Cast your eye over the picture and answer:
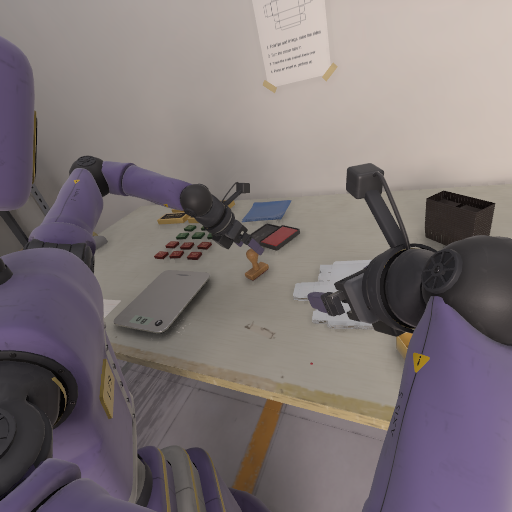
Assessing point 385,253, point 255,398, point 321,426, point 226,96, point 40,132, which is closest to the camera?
point 385,253

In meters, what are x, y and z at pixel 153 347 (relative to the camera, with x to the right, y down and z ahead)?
(-0.221, 0.197, 0.662)

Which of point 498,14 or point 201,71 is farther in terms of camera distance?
point 201,71

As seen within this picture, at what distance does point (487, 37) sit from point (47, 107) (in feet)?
5.70

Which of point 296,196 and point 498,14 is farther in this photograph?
point 296,196

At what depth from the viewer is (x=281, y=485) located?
1046 millimetres

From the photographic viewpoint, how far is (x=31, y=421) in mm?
216

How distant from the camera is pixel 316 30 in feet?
2.92

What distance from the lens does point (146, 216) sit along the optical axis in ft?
4.60

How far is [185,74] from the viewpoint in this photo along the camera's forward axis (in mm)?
1117

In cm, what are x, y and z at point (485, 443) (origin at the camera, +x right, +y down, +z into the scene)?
(10.3, 8.4, 13.8)

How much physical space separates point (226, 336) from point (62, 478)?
1.473ft

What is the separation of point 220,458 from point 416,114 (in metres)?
1.36

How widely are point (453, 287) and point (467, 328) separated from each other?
2.2 centimetres

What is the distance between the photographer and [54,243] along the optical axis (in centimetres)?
45.7

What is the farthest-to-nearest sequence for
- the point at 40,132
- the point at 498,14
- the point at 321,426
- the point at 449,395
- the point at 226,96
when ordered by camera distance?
the point at 40,132 > the point at 321,426 > the point at 226,96 > the point at 498,14 > the point at 449,395

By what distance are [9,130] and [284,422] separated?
1.27m

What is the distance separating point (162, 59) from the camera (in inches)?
44.07

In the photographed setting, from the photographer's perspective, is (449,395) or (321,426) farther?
(321,426)

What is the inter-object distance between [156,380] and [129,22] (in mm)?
1533

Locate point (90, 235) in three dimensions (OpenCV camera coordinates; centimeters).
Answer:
(-27.5, -3.4, 51.0)

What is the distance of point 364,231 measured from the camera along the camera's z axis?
0.86m

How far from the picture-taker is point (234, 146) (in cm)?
120.2
